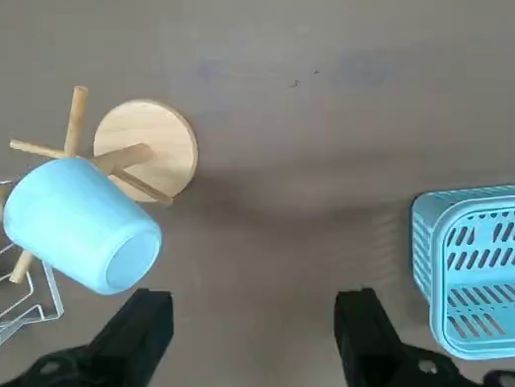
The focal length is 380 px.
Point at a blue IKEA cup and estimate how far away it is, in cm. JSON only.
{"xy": [65, 212], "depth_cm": 24.0}
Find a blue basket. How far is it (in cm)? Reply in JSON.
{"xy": [504, 252], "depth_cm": 60.1}
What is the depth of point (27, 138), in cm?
55.5
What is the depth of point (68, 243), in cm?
23.5
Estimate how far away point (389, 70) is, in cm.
54.3
